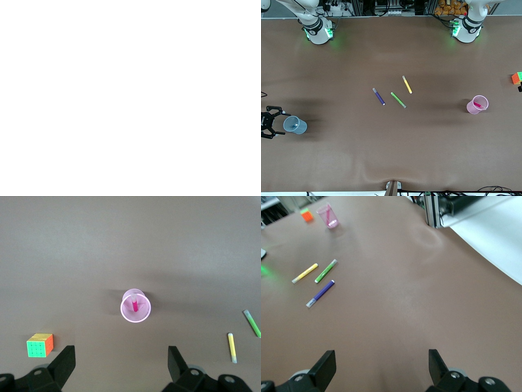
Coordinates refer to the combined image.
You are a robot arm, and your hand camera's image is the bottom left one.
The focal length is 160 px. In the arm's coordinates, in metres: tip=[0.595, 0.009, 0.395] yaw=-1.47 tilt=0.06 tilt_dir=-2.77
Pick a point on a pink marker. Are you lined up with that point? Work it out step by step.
Pink marker: pixel (134, 304)
Going straight down, the gripper lands at: (127, 296)
Error right in the picture ≈ 0.025 m
Error up in the picture ≈ -0.016 m
Picture right, in the arm's axes = (cos(yaw), sin(yaw)) = (cos(-1.47), sin(-1.47)) = (0.101, -0.995)
Picture up, in the arm's axes = (-sin(yaw), cos(yaw)) = (0.995, 0.101)
Move = error right × picture right + error up × picture up = 0.025 × (0.101, -0.995) + (-0.016) × (0.995, 0.101) = (-0.013, -0.026) m
New position = tip + move = (0.595, 0.009) + (-0.013, -0.026) = (0.582, -0.017) m
Distance to move = √((-0.013)² + (-0.026)²) = 0.029 m
Lined up (within 0.02 m)? 0.029 ≥ 0.02, so no
